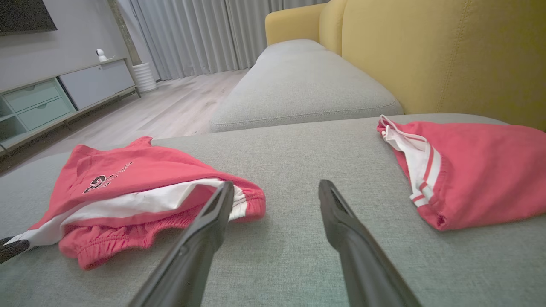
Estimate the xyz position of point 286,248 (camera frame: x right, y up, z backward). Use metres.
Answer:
(0.011, -0.065, -0.176)

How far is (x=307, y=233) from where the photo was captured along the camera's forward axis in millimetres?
185

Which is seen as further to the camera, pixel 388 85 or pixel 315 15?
pixel 315 15

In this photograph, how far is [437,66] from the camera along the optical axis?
44.9 cm

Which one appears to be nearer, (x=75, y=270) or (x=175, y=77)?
(x=75, y=270)

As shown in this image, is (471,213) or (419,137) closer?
(471,213)

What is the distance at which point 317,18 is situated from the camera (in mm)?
2254

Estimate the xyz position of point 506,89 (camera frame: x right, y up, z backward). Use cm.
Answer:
(48.6, 16.8, -40.9)

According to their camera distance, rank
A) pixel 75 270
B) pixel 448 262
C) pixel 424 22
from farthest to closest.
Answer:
pixel 424 22
pixel 75 270
pixel 448 262

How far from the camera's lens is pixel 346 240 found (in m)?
0.073

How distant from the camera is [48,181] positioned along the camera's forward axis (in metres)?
0.343

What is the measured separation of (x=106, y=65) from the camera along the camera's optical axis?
87.35 inches

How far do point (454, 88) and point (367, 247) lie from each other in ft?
1.827

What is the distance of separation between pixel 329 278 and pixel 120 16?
12.272 ft

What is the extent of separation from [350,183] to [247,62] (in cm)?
367.4

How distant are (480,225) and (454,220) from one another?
31mm

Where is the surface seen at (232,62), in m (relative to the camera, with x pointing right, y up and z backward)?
(-0.669, 1.777, -3.421)

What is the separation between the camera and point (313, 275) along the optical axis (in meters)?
0.157

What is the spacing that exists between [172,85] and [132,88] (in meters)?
0.628

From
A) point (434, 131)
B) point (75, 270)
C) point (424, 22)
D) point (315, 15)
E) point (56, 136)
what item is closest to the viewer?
point (75, 270)

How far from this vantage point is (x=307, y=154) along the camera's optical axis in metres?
0.288

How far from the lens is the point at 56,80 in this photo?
67.41 inches

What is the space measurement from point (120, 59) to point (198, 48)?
4.289 ft
